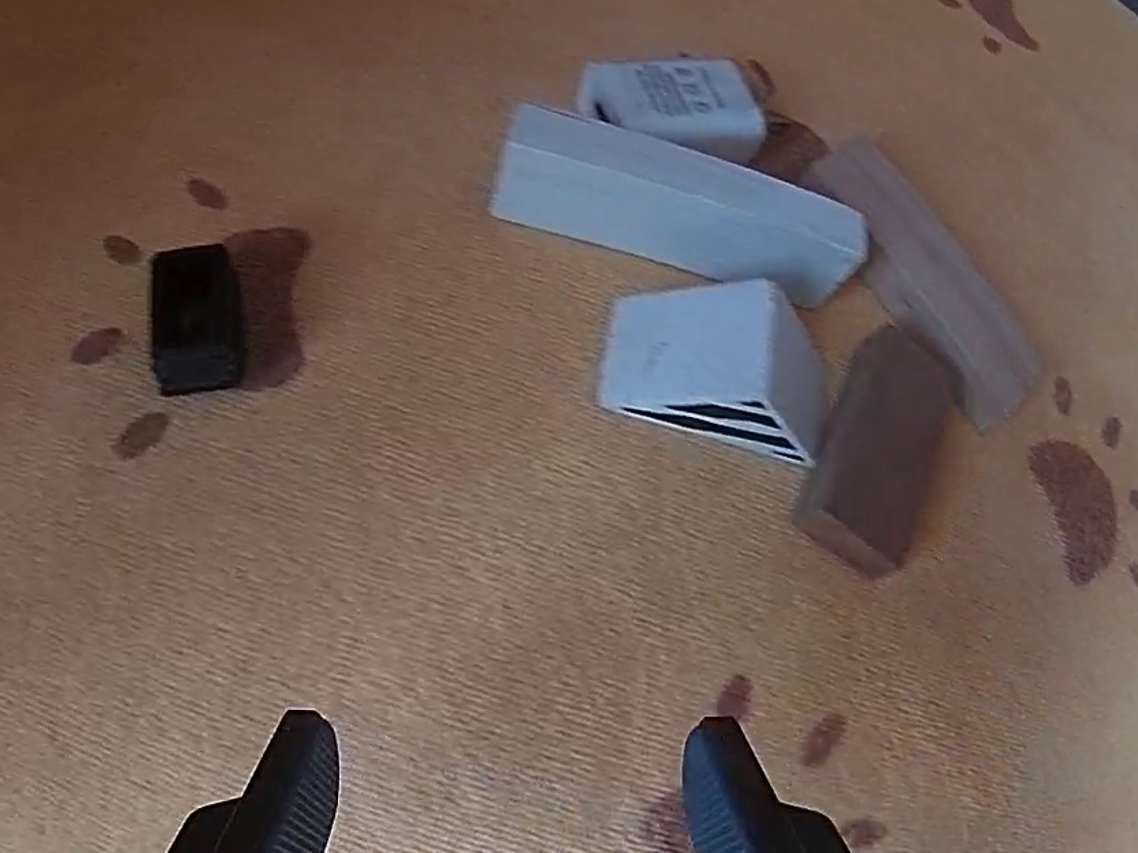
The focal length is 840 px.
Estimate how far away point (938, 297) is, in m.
0.20
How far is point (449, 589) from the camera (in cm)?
17.7
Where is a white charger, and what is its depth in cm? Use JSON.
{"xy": [675, 105], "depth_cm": 19.8}
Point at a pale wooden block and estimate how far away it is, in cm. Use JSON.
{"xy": [927, 273], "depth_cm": 20.6}
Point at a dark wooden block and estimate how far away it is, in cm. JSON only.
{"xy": [879, 450], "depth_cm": 18.7}
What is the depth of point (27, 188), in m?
0.18
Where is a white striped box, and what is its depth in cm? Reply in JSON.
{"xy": [709, 371], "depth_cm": 17.9}
